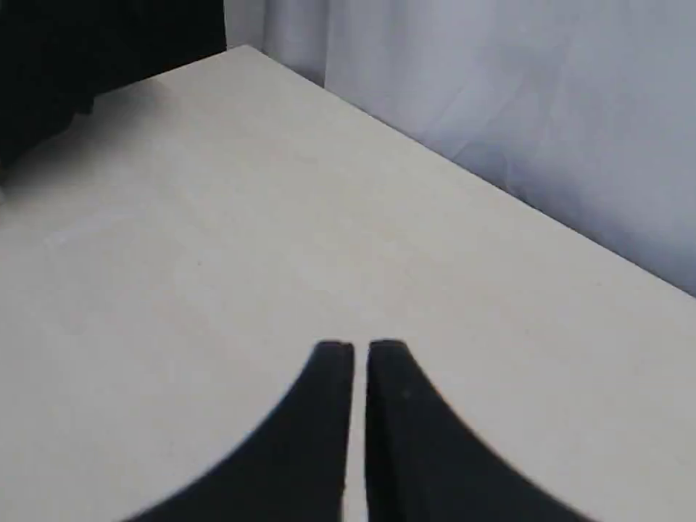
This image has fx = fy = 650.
Give me the range from the camera to the spot at pixel x=42, y=394. [inches]
17.5
Is the spot at pixel x=670, y=54 set back farther from the camera than the spot at pixel x=5, y=485?
Yes
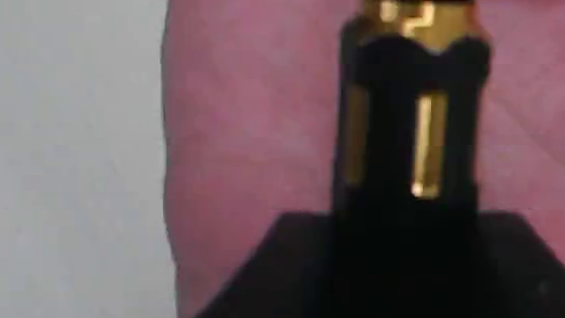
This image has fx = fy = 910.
Give me the range from the camera to the spot at pixel x=261, y=312. [inches]
3.6
Is the spot at pixel x=131, y=127 set back farther from the camera than the spot at pixel x=536, y=105?
Yes
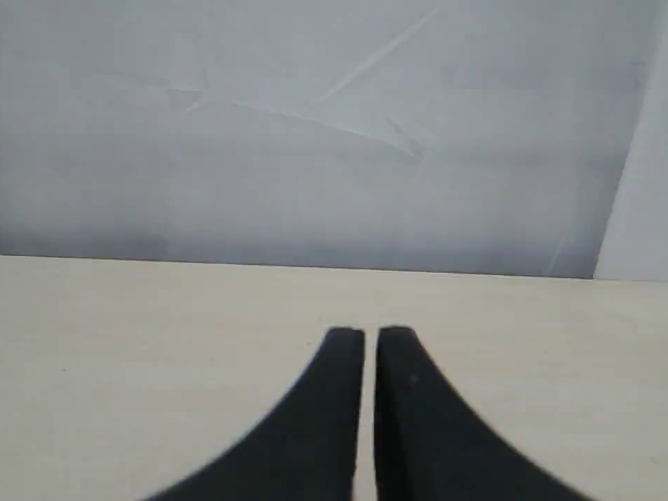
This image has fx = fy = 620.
Give me the range from the camera to the spot at pixel x=473, y=325. [inches]
22.4
Is the spot at pixel x=625, y=145 set back farther from the camera than the spot at pixel x=279, y=375?
Yes
